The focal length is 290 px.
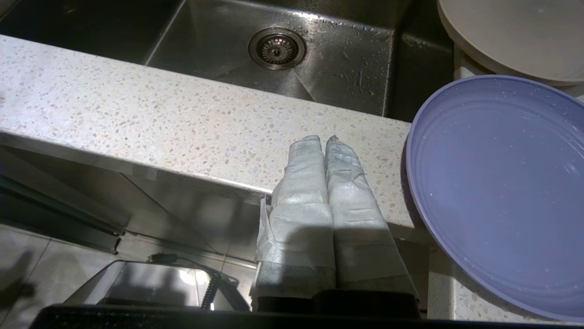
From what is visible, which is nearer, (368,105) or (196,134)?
(196,134)

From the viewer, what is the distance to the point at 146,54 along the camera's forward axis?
22.65 inches

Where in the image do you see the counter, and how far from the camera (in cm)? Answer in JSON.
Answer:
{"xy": [137, 114], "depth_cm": 26.8}

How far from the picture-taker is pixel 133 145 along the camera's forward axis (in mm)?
255

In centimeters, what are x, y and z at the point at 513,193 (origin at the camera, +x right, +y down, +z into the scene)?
(18.1, 2.3, 24.0)

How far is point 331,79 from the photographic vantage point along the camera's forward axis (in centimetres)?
58.4

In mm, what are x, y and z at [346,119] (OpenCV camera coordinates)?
(49, -42, 273)

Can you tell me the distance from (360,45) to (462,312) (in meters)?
0.55

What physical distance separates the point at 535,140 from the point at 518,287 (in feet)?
0.45

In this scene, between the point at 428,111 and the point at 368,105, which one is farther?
the point at 368,105

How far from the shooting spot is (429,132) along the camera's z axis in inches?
9.90

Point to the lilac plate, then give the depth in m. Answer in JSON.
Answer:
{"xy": [497, 192], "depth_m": 0.240}

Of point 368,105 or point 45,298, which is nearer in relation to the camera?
point 368,105

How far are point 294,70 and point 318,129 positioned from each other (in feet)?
1.18

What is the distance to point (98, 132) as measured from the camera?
25.8cm

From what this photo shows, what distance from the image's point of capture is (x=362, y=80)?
0.58m

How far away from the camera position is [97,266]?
0.98m

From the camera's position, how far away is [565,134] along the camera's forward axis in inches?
10.25

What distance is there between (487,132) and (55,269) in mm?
1253
